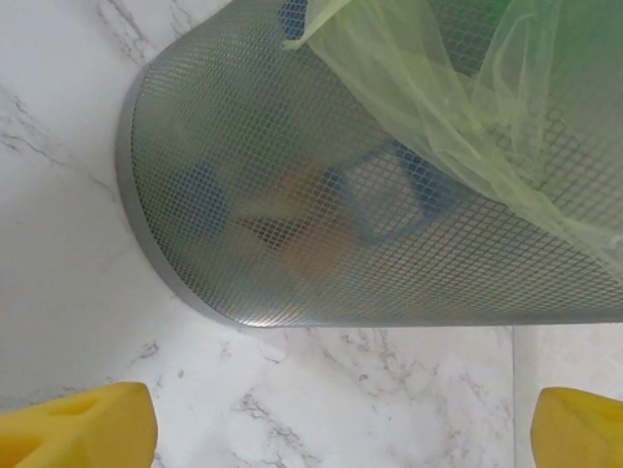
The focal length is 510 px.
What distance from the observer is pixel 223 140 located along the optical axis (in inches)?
9.60

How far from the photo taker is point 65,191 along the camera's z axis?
0.28 meters

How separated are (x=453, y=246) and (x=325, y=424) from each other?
0.27 metres

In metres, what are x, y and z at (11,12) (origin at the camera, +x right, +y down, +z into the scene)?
(-0.157, -0.116, 0.276)

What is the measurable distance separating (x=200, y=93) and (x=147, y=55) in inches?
4.31

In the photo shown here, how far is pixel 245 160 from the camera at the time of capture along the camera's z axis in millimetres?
235

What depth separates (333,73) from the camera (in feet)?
0.64

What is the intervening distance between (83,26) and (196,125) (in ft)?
0.37

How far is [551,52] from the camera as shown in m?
0.14

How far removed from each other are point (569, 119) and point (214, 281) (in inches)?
8.33

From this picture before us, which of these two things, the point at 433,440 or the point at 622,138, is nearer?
the point at 622,138

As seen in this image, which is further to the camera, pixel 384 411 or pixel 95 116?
pixel 384 411

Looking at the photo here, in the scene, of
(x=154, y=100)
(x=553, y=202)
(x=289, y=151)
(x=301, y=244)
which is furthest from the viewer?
(x=154, y=100)

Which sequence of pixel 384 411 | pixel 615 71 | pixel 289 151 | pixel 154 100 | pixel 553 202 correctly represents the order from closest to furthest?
pixel 615 71 < pixel 553 202 < pixel 289 151 < pixel 154 100 < pixel 384 411

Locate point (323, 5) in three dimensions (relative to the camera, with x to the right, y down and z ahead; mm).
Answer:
(4, -81, 184)

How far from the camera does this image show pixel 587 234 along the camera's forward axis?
15.1cm

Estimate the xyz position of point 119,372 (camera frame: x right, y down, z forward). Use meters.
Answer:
(-0.106, 0.077, 0.284)

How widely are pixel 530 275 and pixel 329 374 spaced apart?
0.26 meters

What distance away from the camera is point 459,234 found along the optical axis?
0.630 ft

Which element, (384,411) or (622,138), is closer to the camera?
(622,138)

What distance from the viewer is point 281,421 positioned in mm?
372

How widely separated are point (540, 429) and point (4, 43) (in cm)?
30.0

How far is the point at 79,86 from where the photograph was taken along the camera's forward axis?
0.978 ft
